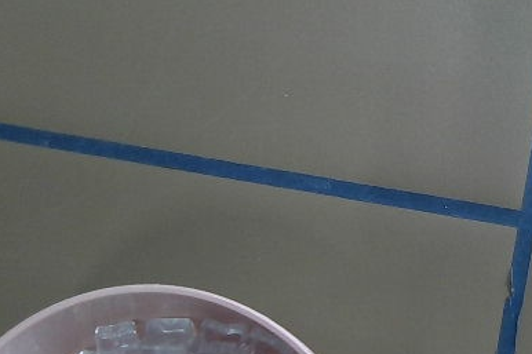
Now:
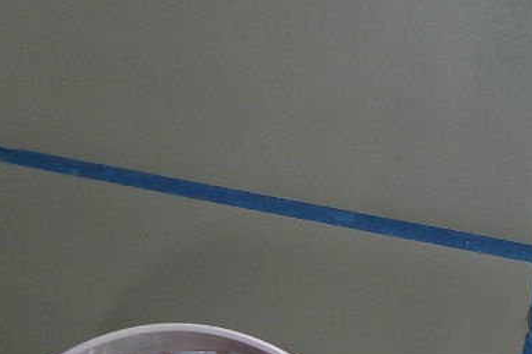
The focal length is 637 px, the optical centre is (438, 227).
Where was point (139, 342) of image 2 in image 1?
[109, 306]
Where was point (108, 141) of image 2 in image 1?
[78, 111]
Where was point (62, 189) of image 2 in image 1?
[33, 161]
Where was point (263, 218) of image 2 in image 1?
[238, 186]
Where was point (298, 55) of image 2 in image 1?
[271, 21]
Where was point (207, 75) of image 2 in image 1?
[178, 42]
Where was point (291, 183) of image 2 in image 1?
[266, 151]
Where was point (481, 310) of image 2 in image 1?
[460, 275]
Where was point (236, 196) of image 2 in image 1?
[210, 164]
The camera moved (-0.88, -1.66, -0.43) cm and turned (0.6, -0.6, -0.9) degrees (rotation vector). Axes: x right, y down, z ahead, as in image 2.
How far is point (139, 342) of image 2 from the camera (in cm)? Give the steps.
Match in image 1: (109, 306)
Lens distortion: small
Without the rotation = (109, 306) rotated by (-0.6, 0.6, 0.9) degrees = (116, 307)
Disparity in y = 307 - 342 = -35 px
Pixels from centre = 307 - 227 = 80 px
Depth = (focal length · move down - pixels from centre · move ahead) / disparity = (637 · (-1.66) - 80 · (-0.43)) / (-35) = (-1057.42 - (-34.4)) / (-35) = -1023.02 / (-35) = 29.2 cm
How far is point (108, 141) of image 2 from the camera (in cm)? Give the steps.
Match in image 1: (78, 111)
Lens distortion: small
Without the rotation = (78, 111) rotated by (-0.6, 0.6, 0.9) degrees = (89, 113)
Disparity in y = 113 - 141 = -28 px
Pixels from centre = 113 - 227 = -114 px
Depth = (focal length · move down - pixels from centre · move ahead) / disparity = (637 · (-1.66) - (-114) · (-0.43)) / (-28) = (-1057.42 - 49.02) / (-28) = -1106.44 / (-28) = 39.5 cm
